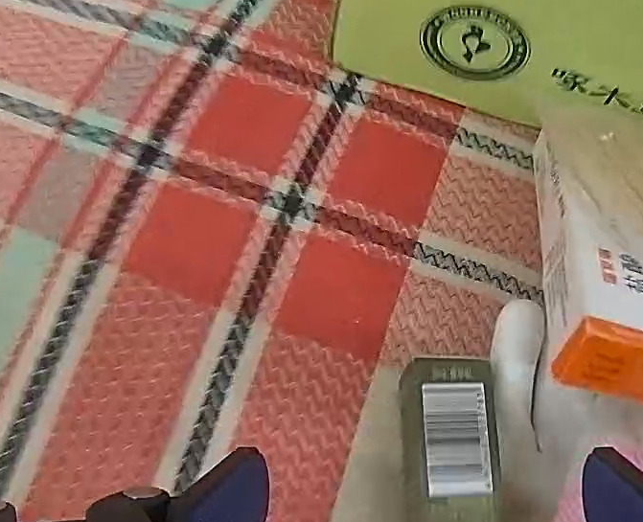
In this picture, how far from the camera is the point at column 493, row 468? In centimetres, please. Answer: 18 centimetres.
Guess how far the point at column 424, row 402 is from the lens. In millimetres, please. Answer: 184 millimetres.
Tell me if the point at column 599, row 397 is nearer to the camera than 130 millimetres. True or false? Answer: False.
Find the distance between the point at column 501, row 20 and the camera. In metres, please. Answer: 0.21 metres.
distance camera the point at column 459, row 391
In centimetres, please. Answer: 19 centimetres.
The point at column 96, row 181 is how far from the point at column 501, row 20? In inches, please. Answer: 5 inches.
